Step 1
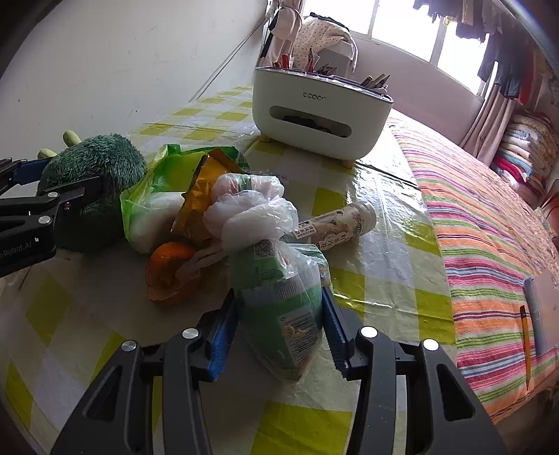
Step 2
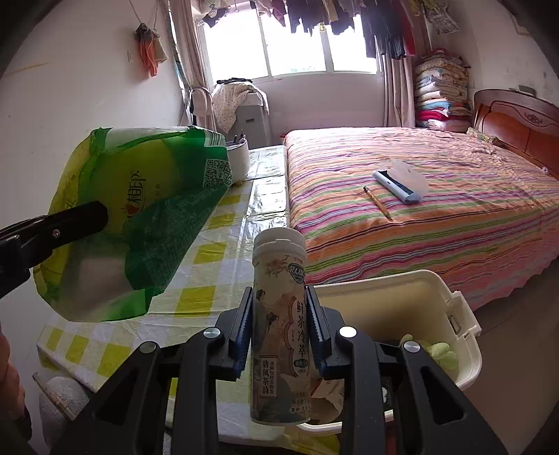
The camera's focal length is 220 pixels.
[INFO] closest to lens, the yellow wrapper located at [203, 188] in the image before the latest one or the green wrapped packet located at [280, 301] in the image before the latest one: The green wrapped packet
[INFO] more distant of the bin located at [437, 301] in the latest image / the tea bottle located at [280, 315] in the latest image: The bin
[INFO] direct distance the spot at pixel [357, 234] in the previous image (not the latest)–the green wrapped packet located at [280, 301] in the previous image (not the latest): 117 millimeters
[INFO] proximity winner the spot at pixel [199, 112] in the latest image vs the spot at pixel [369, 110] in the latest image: The spot at pixel [199, 112] in the latest image
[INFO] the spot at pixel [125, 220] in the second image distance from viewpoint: 104 millimeters
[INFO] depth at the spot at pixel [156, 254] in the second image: 87 millimeters
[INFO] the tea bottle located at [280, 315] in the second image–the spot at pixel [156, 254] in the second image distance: 64 millimeters
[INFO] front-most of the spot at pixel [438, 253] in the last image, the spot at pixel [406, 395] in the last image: The spot at pixel [406, 395] in the last image
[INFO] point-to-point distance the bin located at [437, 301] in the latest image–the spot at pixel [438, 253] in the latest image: 189 millimeters
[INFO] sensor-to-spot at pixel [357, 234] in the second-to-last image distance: 185 millimeters
